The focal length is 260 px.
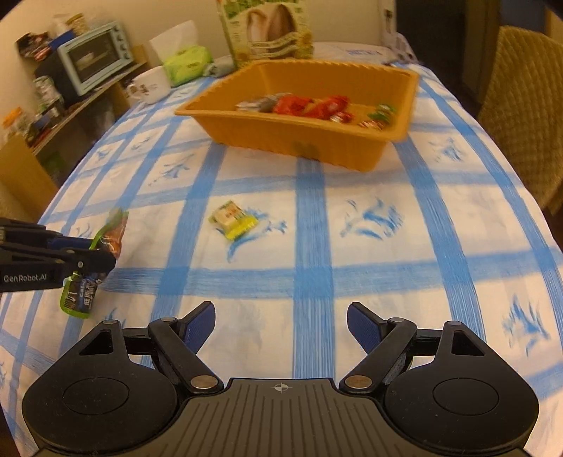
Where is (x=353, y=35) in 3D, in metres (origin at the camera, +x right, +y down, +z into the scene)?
(0.332, -0.961, 0.900)

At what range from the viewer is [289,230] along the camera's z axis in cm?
22.6

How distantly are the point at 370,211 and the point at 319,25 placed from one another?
117.1 centimetres

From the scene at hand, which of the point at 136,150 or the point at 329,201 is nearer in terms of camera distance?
the point at 329,201

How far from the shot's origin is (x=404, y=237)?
0.203 meters

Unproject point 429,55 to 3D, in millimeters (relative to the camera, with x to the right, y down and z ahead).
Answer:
(547, -692, 669)

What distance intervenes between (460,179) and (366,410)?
27.6cm

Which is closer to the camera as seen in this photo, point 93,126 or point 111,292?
point 111,292

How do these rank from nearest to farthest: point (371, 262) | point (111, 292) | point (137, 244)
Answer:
point (371, 262), point (111, 292), point (137, 244)

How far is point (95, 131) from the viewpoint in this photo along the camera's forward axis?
1.052m

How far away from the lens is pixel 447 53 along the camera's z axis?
2.091 feet

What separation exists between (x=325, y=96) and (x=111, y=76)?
4.021 feet

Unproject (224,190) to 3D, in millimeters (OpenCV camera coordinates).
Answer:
(-60, -56, 271)

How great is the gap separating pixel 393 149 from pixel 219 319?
25.8cm

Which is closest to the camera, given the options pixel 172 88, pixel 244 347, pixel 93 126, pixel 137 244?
pixel 244 347

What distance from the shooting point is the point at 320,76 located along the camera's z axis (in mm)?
346

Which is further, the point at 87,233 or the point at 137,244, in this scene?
the point at 87,233

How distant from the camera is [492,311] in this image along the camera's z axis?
15.0 centimetres

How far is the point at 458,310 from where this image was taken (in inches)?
6.23

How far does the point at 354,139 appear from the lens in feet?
0.710

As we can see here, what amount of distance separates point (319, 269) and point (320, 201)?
0.235 feet

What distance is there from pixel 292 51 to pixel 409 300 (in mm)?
589

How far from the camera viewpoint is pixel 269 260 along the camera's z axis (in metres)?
0.211
